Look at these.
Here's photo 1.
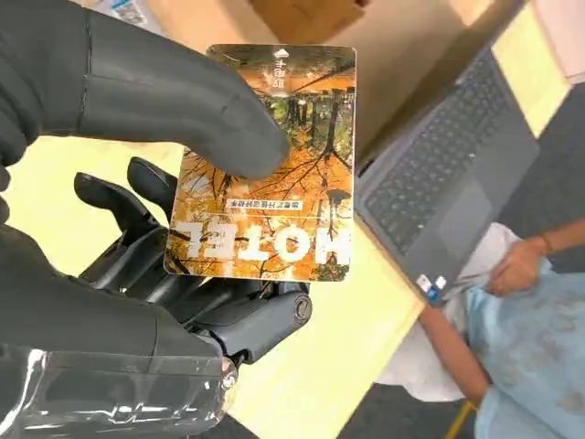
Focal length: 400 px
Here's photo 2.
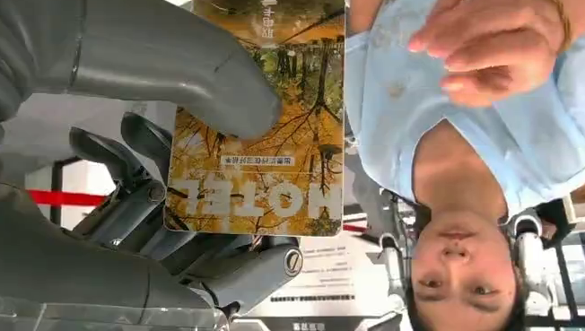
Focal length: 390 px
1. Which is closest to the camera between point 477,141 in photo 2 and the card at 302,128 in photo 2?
the card at 302,128 in photo 2
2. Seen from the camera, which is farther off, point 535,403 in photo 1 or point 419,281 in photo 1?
point 535,403 in photo 1
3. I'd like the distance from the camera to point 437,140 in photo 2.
65.0 centimeters
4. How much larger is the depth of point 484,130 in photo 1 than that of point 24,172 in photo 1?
28.5 centimeters
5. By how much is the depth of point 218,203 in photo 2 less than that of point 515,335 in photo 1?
70.9 centimeters
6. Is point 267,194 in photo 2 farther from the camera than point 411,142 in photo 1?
nope
